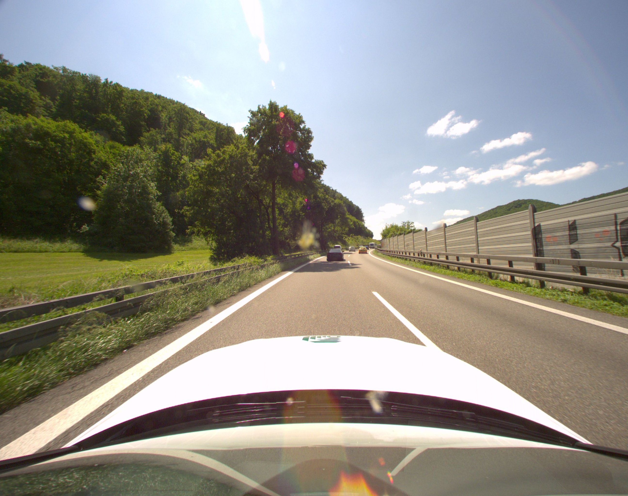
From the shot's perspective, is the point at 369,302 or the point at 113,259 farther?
the point at 113,259

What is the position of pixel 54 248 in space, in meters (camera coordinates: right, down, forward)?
(-32.99, 0.20, 29.34)

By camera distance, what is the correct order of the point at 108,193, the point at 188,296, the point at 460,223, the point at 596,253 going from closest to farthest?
the point at 188,296, the point at 596,253, the point at 460,223, the point at 108,193

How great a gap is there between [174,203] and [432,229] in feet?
195

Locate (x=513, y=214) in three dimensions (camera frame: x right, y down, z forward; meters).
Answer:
(9.27, -1.50, 11.16)

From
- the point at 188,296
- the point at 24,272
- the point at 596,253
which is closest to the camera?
the point at 188,296

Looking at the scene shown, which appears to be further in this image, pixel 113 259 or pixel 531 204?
pixel 113 259

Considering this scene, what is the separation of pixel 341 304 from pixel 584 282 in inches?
260

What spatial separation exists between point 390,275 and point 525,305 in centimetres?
665

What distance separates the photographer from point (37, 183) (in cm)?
3485

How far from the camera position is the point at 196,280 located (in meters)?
6.97

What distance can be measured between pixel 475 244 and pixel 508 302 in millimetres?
9081

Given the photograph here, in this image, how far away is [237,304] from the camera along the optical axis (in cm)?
632

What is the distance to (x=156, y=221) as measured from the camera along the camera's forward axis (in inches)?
1476

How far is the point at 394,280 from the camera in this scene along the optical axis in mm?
11043

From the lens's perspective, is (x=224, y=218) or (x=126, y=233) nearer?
(x=224, y=218)

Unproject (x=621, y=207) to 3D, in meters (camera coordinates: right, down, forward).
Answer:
(9.06, -1.16, 7.02)

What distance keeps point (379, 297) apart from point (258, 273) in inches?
239

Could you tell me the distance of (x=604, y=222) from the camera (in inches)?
295

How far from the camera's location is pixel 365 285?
9.54m

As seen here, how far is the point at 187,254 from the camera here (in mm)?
41385

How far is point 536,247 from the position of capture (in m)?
9.89

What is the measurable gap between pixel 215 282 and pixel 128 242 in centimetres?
3686
